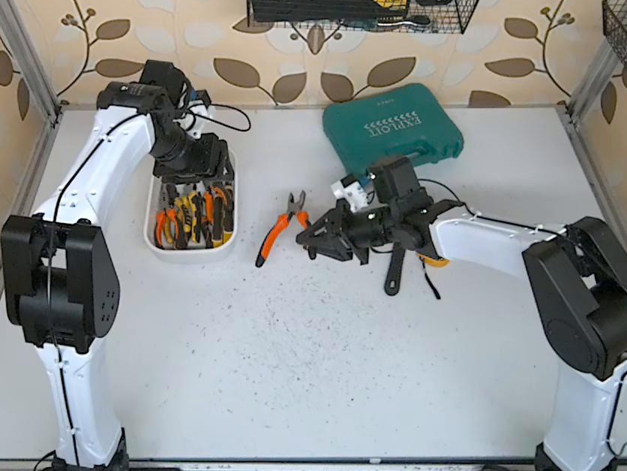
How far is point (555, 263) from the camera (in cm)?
52.6
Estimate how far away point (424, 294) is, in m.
0.952
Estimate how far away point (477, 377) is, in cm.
86.1
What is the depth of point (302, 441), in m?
0.809
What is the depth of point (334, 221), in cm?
83.6
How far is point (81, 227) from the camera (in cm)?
52.5
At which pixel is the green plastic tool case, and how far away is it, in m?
(404, 125), 1.133 m
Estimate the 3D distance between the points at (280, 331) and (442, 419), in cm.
27.7
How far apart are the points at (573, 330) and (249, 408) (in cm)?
50.5
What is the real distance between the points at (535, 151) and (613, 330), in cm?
70.0
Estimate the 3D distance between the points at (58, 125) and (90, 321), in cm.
80.7
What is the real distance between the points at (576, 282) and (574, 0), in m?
0.730
